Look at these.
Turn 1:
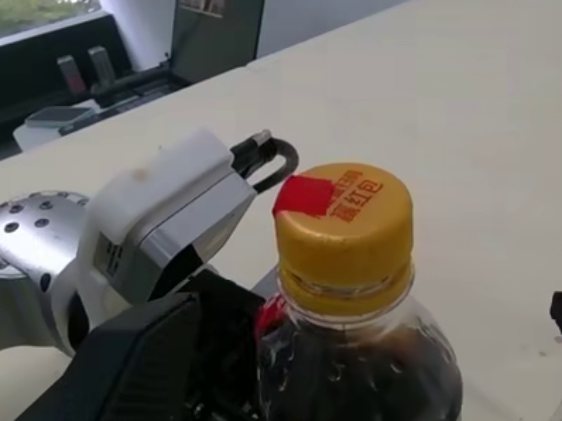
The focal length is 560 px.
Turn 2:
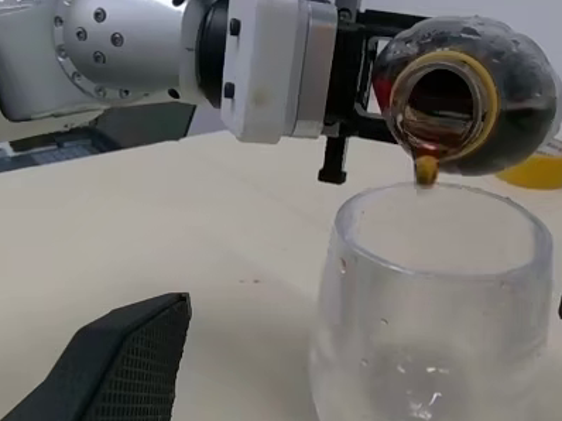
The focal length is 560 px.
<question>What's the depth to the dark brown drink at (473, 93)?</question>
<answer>16.5 centimeters.</answer>
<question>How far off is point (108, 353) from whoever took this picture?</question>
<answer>7.2 centimeters.</answer>
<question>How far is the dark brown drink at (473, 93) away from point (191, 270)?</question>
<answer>32.4 centimeters.</answer>
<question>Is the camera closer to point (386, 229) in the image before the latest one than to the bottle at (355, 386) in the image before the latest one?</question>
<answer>Yep.</answer>
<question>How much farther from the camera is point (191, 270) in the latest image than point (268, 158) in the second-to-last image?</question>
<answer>24.3 centimeters.</answer>
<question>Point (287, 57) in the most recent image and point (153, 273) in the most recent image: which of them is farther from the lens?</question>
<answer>Point (153, 273) in the most recent image.</answer>
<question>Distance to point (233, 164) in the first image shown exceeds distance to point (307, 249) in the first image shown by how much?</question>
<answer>7.1 centimeters.</answer>
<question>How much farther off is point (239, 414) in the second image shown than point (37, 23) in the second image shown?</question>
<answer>6.0 centimeters.</answer>
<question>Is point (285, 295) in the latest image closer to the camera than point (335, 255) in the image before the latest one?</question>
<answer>Nope.</answer>
